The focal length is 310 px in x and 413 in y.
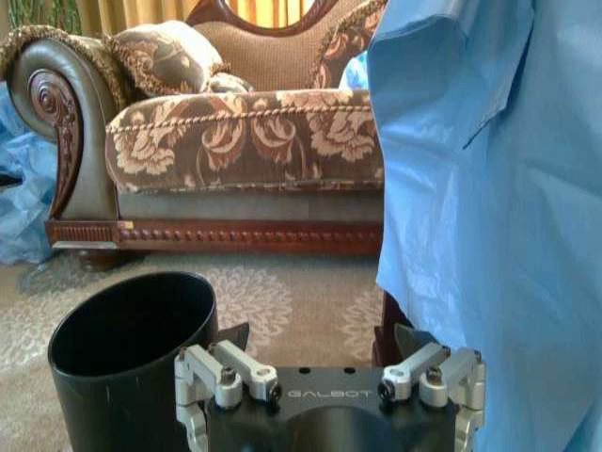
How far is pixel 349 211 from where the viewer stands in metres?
1.025

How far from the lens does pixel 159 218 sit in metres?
1.059

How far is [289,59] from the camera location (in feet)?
5.487

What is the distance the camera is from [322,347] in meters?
0.806

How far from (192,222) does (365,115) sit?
2.069ft

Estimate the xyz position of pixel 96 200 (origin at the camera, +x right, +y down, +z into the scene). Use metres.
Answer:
(-0.714, -0.083, 1.042)

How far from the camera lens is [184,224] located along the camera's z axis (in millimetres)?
1053

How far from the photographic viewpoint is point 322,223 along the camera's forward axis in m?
1.036

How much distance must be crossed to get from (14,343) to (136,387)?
29.40 inches

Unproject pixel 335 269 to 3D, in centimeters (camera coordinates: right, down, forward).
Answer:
(11.4, 10.3, 112.1)

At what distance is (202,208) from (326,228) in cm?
42.5

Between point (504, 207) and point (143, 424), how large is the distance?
1.416 ft

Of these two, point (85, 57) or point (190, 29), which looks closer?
point (85, 57)

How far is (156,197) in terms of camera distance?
1030mm

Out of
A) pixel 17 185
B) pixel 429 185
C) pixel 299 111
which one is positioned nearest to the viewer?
pixel 429 185

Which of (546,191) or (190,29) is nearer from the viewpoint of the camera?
(546,191)

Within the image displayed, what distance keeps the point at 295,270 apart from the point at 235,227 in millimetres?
247

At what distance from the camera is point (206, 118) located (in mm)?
914

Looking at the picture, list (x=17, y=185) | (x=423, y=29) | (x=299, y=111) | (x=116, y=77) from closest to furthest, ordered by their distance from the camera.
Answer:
(x=423, y=29) → (x=299, y=111) → (x=116, y=77) → (x=17, y=185)

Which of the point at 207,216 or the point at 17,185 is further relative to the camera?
the point at 17,185

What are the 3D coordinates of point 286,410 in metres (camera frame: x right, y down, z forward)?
(-0.007, 0.053, 0.121)

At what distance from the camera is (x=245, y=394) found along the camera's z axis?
0.429ft

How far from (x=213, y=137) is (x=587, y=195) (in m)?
0.890
